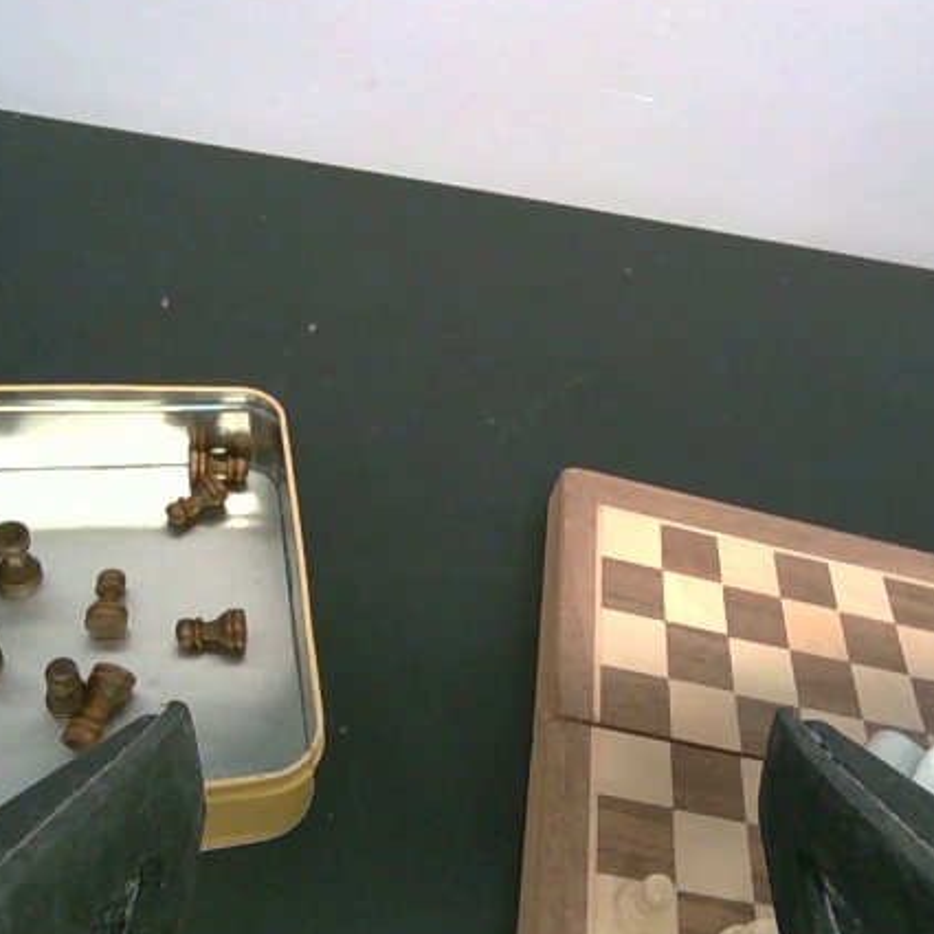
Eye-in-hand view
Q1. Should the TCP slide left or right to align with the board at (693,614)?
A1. right

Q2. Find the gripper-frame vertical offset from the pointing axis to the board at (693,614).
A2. 6.4 inches down

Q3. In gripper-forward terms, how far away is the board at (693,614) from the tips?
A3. around 10.2 inches

